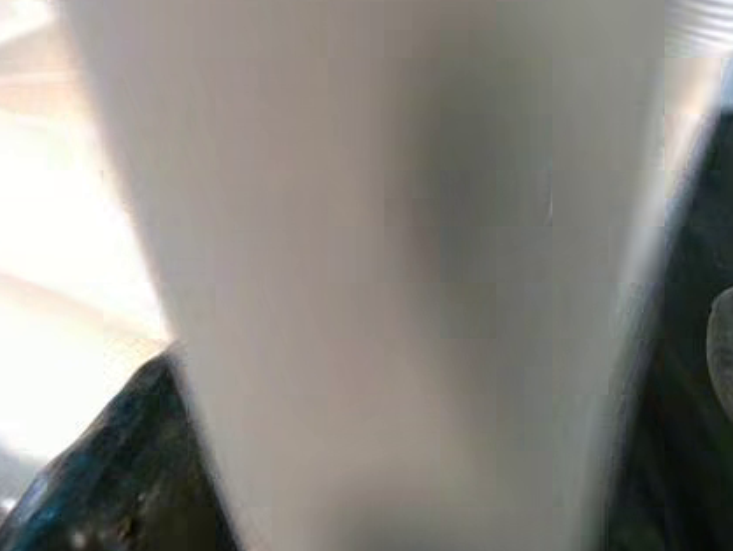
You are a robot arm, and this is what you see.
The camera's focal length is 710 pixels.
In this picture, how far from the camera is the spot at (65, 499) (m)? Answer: Approximately 0.063 meters.
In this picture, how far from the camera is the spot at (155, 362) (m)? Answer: Approximately 0.079 meters.
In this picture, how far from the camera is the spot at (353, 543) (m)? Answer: Approximately 0.070 meters.
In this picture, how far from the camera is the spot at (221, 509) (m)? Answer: Approximately 0.075 meters.
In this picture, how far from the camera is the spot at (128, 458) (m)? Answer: Approximately 0.068 meters.
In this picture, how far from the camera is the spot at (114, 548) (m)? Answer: Approximately 0.065 meters.
